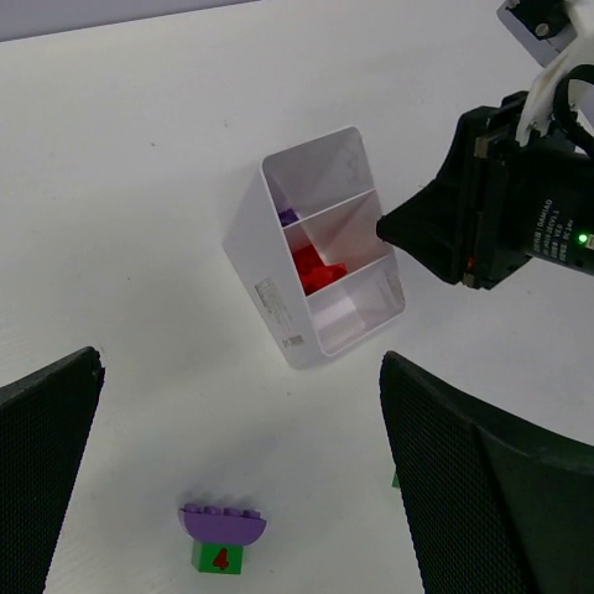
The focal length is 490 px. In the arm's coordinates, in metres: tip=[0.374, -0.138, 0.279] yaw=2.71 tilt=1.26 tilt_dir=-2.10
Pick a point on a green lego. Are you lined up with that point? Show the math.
Green lego: pixel (210, 557)
Where the gripper would land if it went straight down: (159, 434)
Gap right in the image ≈ 0.040 m
Gap up in the image ≈ -0.087 m
Image right, in the arm's axes = (cos(yaw), sin(yaw)) = (cos(2.71), sin(2.71)) = (-0.908, 0.418)
Image up, in the arm's axes = (-sin(yaw), cos(yaw)) = (-0.418, -0.908)
Move = gap right × image right + gap up × image up = 0.040 × (-0.908, 0.418) + (-0.087) × (-0.418, -0.908) = (0.000, 0.096) m
Target = tip + move = (0.374, -0.138) + (0.000, 0.096) = (0.374, -0.042) m
Distance to move = √(0.000² + 0.096²) = 0.096 m
Lined up (within 0.02 m)? 0.096 ≥ 0.02, so no
